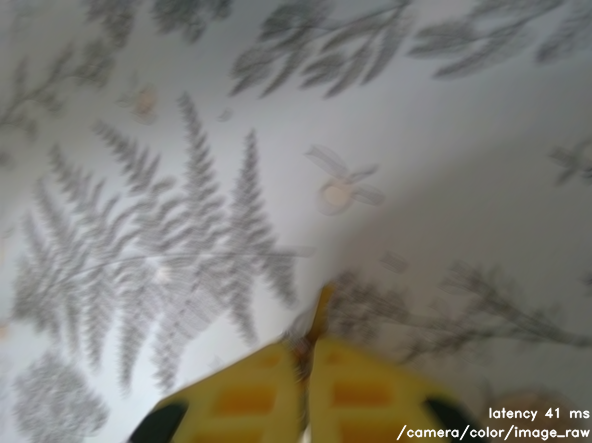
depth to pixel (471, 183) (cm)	7.6
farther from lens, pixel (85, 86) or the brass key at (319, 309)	pixel (85, 86)
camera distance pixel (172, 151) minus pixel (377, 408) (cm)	5.4
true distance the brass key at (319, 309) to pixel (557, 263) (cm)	5.4
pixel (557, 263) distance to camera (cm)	7.1
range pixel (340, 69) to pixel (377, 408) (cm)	7.3
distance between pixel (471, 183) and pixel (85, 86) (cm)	13.4
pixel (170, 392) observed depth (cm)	12.5
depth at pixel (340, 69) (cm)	8.7
